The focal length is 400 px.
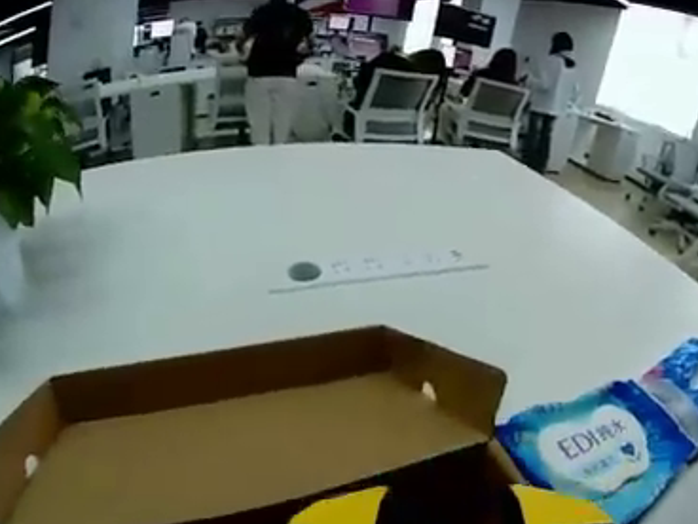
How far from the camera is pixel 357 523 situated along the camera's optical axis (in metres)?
0.081

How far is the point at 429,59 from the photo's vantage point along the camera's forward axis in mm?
2365

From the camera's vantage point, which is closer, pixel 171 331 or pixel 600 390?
pixel 600 390

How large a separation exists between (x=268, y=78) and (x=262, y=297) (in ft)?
8.164

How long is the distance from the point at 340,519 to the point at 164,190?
739mm

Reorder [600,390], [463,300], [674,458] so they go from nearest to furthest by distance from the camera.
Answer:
1. [674,458]
2. [600,390]
3. [463,300]

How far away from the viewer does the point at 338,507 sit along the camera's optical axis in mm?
89

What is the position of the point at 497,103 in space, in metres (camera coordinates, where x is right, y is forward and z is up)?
(1.101, 2.867, 1.293)

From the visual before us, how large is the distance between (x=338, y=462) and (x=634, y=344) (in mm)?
401

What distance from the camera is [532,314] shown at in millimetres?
434

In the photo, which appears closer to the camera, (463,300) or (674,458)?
(674,458)

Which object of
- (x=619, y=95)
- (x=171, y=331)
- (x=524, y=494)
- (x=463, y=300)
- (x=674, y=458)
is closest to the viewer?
(x=524, y=494)

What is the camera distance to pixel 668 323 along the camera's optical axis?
0.425 metres

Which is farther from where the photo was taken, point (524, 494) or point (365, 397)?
point (365, 397)

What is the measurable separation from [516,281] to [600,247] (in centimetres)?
26.2

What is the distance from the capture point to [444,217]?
25.49 inches

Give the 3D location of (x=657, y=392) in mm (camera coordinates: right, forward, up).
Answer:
(270, 266, -112)

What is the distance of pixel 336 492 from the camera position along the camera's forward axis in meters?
0.167

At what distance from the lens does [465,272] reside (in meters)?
0.503

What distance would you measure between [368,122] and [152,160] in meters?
1.891

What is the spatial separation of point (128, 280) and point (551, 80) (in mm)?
3643

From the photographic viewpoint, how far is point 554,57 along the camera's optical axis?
9.544 feet

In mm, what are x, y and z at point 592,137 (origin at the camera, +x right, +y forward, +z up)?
(2867, 4124, 1646)
